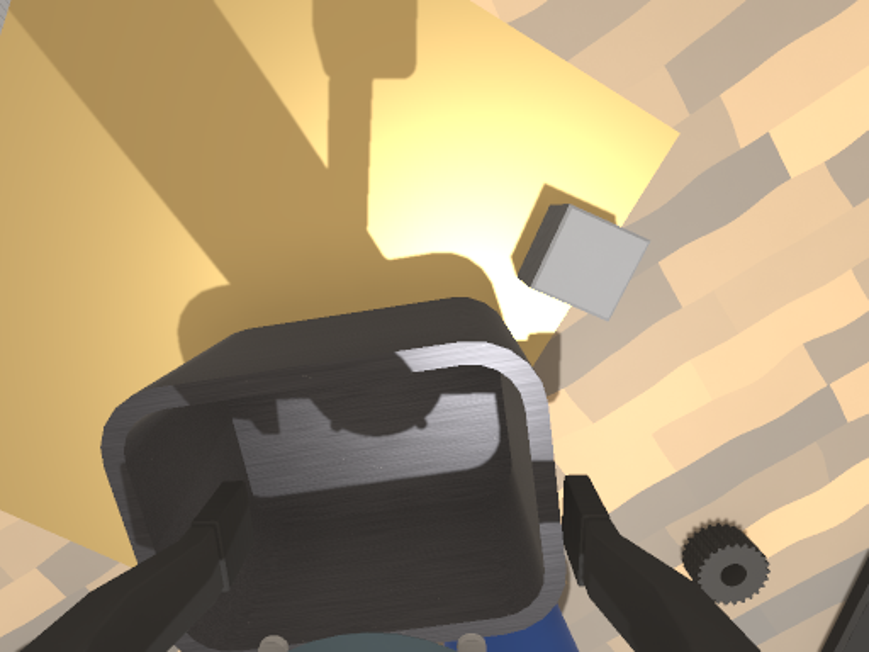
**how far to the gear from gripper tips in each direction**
13.4 cm to the right / 5.3 cm down / 4.4 cm forward

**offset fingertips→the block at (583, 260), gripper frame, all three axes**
5.9 cm to the right / 7.6 cm up / 3.0 cm forward

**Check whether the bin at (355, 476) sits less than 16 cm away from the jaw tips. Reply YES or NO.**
YES

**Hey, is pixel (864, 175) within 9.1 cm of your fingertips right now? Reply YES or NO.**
NO

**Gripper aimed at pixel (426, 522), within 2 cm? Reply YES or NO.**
NO

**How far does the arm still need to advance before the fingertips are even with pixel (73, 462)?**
5.6 cm

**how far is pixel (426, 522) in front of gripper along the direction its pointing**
4.2 cm

